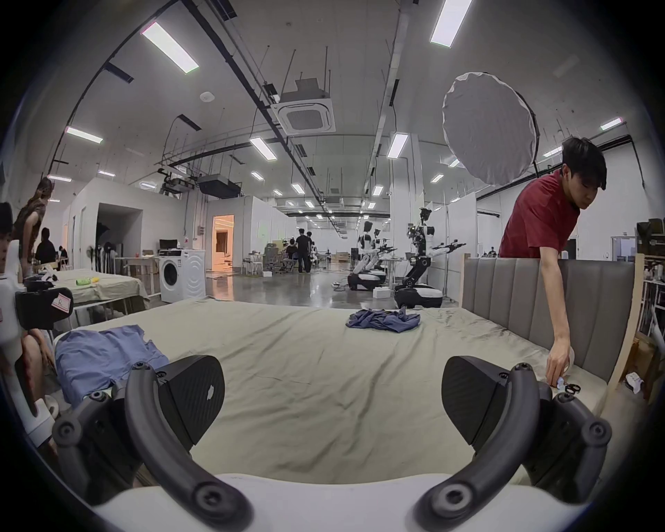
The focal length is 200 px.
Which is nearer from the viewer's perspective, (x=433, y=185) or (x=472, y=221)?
(x=472, y=221)

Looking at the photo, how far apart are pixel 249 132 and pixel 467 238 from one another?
718.5 cm

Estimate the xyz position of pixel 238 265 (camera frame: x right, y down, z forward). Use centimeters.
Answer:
(-375.0, -3.2, 728.0)

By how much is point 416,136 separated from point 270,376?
801.4cm

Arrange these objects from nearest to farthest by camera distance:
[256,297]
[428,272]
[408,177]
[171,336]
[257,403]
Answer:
1. [257,403]
2. [171,336]
3. [256,297]
4. [428,272]
5. [408,177]

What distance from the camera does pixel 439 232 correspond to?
3.623 metres

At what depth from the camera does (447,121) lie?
43.37 inches

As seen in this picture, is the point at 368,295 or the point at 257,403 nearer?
the point at 257,403

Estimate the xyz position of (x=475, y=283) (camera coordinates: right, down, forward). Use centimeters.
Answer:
(88.4, 10.8, 100.6)

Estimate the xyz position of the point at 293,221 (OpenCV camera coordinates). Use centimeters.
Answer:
(-172.4, -197.2, 842.6)

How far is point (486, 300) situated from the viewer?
885 mm

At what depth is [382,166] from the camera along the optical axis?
7020 millimetres

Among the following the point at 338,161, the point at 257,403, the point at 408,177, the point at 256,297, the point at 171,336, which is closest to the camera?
the point at 257,403

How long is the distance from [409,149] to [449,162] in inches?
98.21

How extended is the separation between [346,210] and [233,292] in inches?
247.62

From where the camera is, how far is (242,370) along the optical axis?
1.576 feet

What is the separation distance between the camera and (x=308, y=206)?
8379 mm

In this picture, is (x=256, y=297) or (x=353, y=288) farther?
(x=353, y=288)

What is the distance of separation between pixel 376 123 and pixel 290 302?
6160 millimetres

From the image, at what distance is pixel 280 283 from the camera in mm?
5336

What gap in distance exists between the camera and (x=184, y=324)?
0.732 metres

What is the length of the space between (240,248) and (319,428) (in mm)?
7908

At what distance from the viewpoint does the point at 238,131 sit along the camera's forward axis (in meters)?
5.380
